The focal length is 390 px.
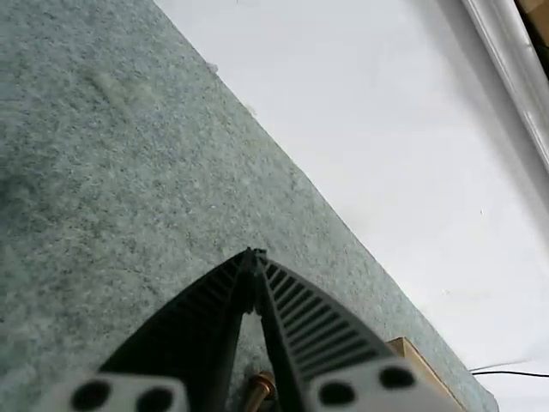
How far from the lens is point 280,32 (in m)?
0.427

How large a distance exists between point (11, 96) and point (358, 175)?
0.393m

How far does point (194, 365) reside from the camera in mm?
84

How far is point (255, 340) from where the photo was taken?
28.5 centimetres

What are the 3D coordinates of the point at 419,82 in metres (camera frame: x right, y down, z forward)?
(0.164, -0.138, 0.438)

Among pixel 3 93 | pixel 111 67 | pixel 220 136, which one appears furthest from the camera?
pixel 220 136

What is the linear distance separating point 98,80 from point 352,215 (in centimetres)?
37.0

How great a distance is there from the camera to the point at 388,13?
0.403 m

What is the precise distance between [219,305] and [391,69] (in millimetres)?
401

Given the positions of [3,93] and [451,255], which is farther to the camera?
[451,255]

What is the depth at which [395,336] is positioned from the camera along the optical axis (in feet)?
1.641

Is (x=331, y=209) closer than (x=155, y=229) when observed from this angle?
No

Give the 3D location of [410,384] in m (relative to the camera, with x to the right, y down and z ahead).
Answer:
(0.026, 0.034, 0.074)

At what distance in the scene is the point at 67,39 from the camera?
11.35 inches

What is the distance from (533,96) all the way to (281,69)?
27.2 centimetres

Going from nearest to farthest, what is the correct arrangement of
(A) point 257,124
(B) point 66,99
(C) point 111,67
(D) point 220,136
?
(B) point 66,99 → (C) point 111,67 → (D) point 220,136 → (A) point 257,124

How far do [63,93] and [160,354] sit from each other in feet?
0.767

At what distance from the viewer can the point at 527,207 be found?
0.517 m

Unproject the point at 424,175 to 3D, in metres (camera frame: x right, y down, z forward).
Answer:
(0.195, -0.039, 0.506)

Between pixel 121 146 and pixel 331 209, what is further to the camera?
pixel 331 209

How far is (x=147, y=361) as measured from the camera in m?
0.084

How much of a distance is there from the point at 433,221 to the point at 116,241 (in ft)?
1.463

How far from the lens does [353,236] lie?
22.01 inches
